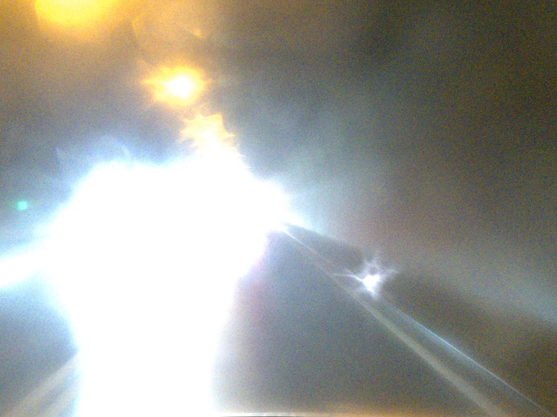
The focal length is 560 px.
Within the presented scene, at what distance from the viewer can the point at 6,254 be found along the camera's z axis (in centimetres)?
1492

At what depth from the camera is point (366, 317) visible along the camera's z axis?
8.10 m

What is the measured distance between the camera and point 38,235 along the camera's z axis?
80.0 ft

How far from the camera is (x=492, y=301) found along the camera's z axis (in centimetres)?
788

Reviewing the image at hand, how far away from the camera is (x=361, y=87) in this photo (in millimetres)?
15441

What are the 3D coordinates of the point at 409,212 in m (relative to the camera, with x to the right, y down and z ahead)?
(2.94, 0.07, 12.72)

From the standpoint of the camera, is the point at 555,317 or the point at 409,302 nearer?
the point at 555,317

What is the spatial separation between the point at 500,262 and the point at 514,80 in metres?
2.39

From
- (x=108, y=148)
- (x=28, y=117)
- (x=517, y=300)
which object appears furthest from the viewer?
(x=108, y=148)

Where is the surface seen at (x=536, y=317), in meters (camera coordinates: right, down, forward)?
(3.09, 1.25, 6.84)

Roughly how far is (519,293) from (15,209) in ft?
65.6

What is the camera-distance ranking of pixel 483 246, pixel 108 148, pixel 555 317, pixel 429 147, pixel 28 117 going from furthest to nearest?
1. pixel 108 148
2. pixel 28 117
3. pixel 429 147
4. pixel 483 246
5. pixel 555 317

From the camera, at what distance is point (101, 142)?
3461cm

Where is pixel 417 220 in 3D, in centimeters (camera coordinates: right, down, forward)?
(300, 24, 1223)

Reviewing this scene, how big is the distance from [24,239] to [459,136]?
18.8 metres

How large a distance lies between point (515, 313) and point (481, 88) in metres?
3.37

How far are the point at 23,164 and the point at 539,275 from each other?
2131 centimetres

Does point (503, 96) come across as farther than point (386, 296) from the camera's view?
No

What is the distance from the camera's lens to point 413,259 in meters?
11.8

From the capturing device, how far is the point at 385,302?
28.9 ft

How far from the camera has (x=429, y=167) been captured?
1132 centimetres

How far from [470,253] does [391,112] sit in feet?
16.6
